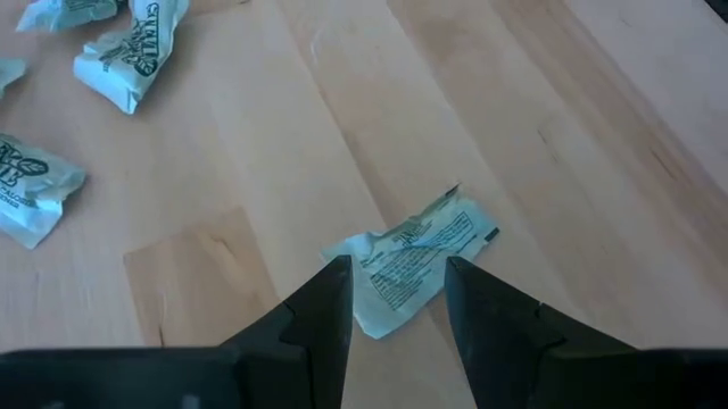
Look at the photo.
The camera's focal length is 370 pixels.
How far off is the lone crumpled pale-green paper sachet @ (412, 256) from whoever took this picture? Tell me briefly.
=> Its depth is about 12.6 centimetres.
How far does the surface at (447, 386) lie from the point of view of this shot? Tell me briefly.
=> The surface at (447, 386) sits about 11.5 centimetres away.
Under 7 centimetres from the camera, the surface at (455, 177)?
=> No
In this picture, how far from the camera is the surface at (463, 391)? Tell me briefly.
=> Estimated at 11.5 centimetres.
